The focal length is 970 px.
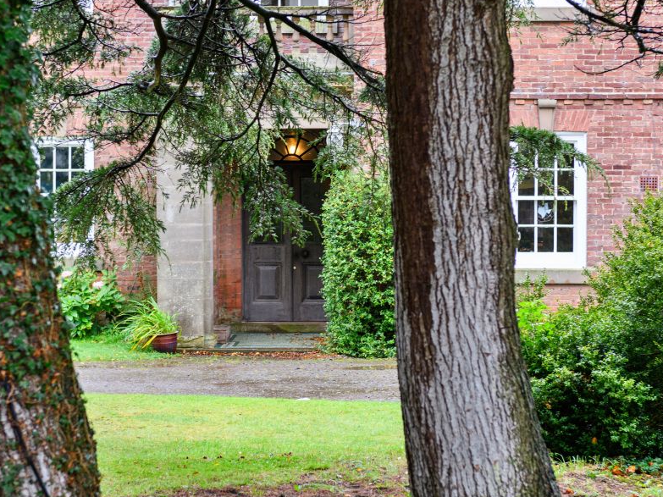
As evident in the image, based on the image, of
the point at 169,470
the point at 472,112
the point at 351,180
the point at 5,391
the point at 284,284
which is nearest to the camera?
the point at 5,391

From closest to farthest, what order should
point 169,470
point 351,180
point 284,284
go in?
point 169,470 → point 351,180 → point 284,284

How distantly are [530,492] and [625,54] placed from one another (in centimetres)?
1104

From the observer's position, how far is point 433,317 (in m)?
4.39

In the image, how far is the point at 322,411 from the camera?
967cm

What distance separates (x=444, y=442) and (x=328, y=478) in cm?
257

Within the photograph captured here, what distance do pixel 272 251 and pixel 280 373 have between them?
469cm

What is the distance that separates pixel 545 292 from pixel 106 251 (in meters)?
7.93

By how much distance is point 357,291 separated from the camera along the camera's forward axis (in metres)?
13.7

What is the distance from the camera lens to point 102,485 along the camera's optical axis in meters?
6.58

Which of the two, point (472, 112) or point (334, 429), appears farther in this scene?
point (334, 429)

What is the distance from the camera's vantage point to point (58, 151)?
15674 mm

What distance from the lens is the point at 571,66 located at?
14.3m

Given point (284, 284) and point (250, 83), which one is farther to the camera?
point (284, 284)

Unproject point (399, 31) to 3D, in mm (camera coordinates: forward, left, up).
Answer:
(4466, -315, 1005)

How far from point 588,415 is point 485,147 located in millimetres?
3736

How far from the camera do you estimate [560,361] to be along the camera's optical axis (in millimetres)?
7382

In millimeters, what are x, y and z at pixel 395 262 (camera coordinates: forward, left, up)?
(4609, -308, -64)

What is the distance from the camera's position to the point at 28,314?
3681 millimetres

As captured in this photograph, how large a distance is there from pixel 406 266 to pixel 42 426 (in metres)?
1.74

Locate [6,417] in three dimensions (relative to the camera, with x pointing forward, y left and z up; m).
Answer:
(3.65, 1.21, -0.63)

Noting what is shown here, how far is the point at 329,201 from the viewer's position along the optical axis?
14.3 m

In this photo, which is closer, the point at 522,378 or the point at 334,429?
the point at 522,378
